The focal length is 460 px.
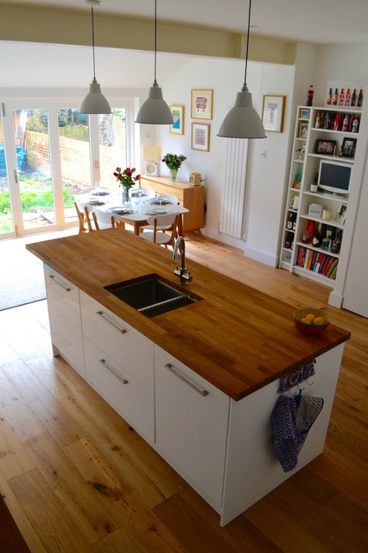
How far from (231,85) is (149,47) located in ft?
7.10

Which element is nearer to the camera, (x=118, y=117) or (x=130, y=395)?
(x=130, y=395)

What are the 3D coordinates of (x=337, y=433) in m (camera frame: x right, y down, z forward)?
(1.03, 1.05, 3.12)

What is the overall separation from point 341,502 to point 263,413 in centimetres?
83

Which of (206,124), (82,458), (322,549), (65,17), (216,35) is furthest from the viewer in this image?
(206,124)

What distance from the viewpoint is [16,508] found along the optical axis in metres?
2.49

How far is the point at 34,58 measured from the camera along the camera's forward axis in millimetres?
5422

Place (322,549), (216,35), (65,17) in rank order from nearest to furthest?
(322,549) → (65,17) → (216,35)

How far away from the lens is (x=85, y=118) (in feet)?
22.8

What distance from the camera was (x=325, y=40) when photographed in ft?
15.4

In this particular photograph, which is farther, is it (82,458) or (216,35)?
(216,35)

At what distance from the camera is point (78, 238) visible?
385cm

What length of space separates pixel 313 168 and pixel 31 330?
3.56 m

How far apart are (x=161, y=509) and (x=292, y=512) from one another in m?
0.71

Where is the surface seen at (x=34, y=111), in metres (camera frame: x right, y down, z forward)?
(-2.09, -2.30, 6.49)

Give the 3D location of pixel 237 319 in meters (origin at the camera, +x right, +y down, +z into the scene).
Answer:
(0.30, 0.24, 2.59)

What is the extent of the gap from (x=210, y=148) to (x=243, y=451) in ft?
16.8

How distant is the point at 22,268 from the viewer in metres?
5.71

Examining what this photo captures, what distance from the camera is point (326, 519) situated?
8.14ft

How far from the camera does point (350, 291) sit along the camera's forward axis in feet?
15.7

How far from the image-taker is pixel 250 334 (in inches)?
95.9

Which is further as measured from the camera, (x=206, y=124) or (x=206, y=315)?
(x=206, y=124)

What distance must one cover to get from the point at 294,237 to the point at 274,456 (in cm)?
365
